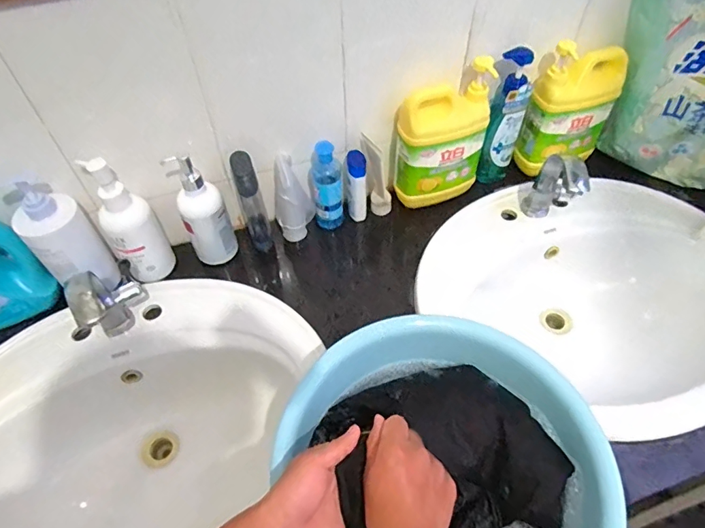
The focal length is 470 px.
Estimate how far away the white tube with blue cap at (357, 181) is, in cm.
79.7
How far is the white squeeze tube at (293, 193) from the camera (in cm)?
77.1
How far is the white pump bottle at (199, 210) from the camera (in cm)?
72.5
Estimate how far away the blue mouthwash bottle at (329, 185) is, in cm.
77.7
